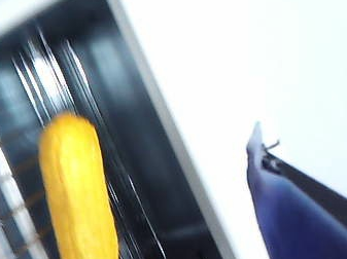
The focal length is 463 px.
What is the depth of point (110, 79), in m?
0.49
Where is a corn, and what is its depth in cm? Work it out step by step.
Position in the image: (77, 201)
Edges: (51, 217), (110, 205)
Size in pixels = √((110 - 51)² + (217 - 205)²) = 60 px
True size ≈ 4.2 cm
Distance = focal length · true size / size in pixels = 463 · 4.2 / 60 = 32.4 cm
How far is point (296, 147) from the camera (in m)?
0.61
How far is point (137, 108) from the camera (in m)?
0.50
